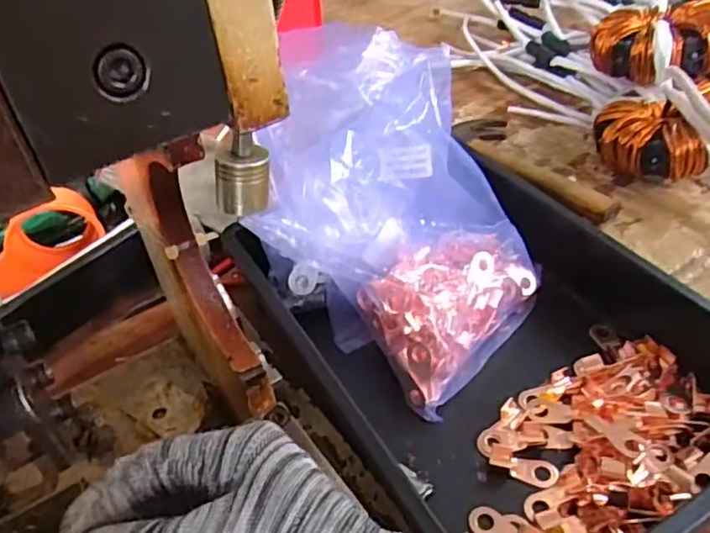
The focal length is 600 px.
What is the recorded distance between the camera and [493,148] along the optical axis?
0.66 m

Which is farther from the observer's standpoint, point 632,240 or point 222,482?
point 632,240

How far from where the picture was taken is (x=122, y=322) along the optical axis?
0.52 meters

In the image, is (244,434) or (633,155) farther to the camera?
(633,155)

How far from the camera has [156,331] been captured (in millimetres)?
520

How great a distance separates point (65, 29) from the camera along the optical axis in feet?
0.82

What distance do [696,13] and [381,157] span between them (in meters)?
0.41

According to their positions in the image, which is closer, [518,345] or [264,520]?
[264,520]

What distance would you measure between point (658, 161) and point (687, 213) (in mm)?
56

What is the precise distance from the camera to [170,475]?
23.7 centimetres

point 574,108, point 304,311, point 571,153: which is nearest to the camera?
point 304,311

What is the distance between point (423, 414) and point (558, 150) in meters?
0.38

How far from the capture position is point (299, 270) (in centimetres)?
48.1

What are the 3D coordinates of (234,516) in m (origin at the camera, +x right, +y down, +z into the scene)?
(-0.042, 0.087, 0.209)

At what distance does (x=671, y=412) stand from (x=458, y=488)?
0.15 m

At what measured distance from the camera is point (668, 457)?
0.36 metres

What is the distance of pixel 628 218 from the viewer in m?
0.56

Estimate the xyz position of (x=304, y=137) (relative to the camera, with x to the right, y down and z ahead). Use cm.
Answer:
(-3.9, -9.9, 46.1)

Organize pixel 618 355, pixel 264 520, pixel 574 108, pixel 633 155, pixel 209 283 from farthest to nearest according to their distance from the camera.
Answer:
pixel 574 108 → pixel 633 155 → pixel 618 355 → pixel 209 283 → pixel 264 520

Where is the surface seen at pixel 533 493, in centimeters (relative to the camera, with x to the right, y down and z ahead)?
(10.8, 13.8, 36.5)

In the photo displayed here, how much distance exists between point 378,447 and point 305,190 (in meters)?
0.20

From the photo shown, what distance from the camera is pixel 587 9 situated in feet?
2.53

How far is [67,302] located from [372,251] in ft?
0.89
